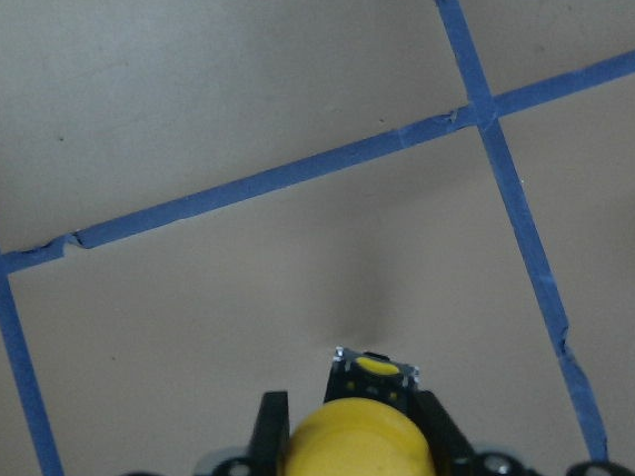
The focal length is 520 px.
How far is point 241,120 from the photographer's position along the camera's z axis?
0.792 feet

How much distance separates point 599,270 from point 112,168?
228 mm

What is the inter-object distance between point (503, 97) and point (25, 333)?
24.8 centimetres

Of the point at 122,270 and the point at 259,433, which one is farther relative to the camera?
the point at 122,270

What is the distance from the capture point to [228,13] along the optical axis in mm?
244

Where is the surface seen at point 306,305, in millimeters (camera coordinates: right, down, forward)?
(-5, 31, 237)

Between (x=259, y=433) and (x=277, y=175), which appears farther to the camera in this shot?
(x=277, y=175)

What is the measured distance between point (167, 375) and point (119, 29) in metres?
0.165

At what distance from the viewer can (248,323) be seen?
0.238 meters

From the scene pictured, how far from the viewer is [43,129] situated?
0.804 feet

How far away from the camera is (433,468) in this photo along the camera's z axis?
131mm

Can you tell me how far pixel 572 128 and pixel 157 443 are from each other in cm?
23.8

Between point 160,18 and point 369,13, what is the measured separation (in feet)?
0.325

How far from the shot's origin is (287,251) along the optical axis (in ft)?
0.782

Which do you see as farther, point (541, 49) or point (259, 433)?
point (541, 49)

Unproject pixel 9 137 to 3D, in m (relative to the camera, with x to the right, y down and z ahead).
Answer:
(-0.148, -0.048, 0.246)

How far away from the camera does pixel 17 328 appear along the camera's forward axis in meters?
0.242

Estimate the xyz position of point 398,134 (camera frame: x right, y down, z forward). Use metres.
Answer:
(0.037, -0.048, 0.238)

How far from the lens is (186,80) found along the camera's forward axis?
0.798ft

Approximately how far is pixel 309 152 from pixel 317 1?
7.1 cm

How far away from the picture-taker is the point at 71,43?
24.6cm
